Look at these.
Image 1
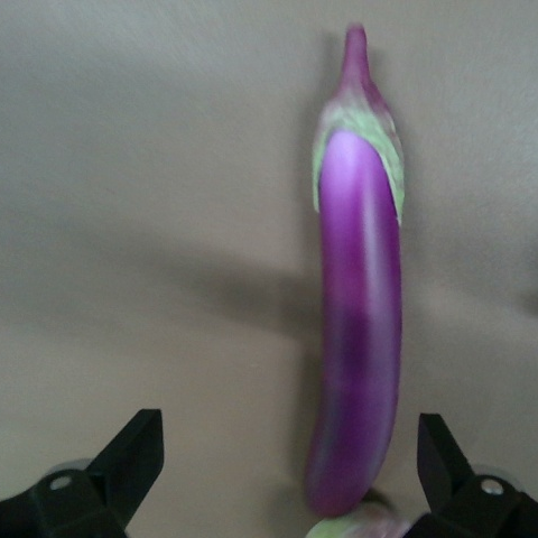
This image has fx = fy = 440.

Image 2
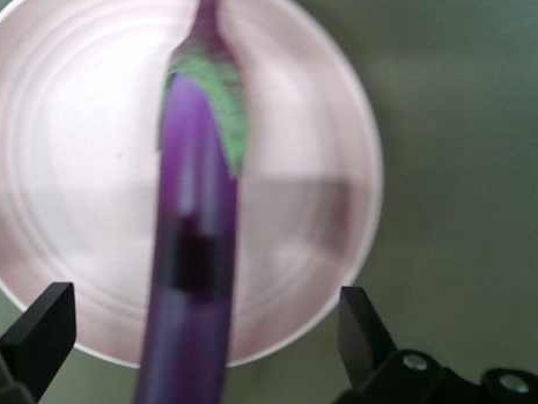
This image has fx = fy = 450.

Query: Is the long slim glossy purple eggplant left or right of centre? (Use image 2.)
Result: left
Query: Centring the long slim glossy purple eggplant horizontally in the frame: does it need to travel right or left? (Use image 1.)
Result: left
